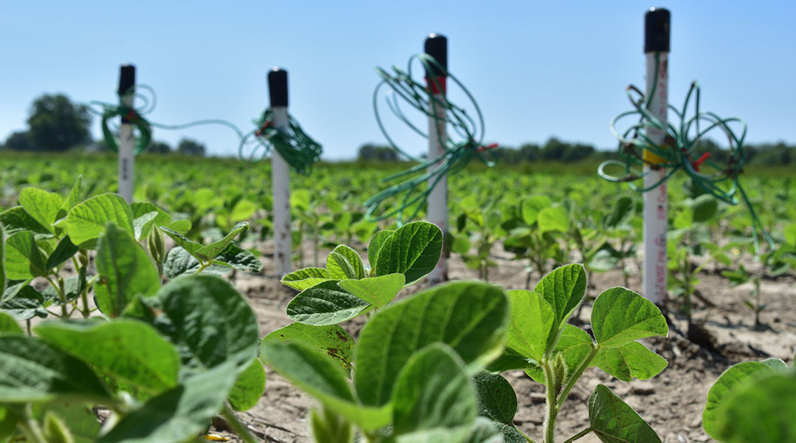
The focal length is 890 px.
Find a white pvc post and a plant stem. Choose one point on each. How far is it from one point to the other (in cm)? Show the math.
White pvc post: at (653, 177), depth ≈ 94.8 cm
Plant stem: at (577, 375), depth ≈ 48.0 cm
Gap in the image plane ≈ 21.8 cm
Depth gap = 94.8 − 48.0 = 46.8 cm
Distance = √(gap in the image plane² + depth gap²) = √(21.8² + 46.8²) = 51.6 cm
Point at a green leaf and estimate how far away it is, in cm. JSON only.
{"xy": [427, 326], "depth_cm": 40.4}
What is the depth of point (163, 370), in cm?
39.9
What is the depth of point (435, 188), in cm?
98.8
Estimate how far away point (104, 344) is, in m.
0.397
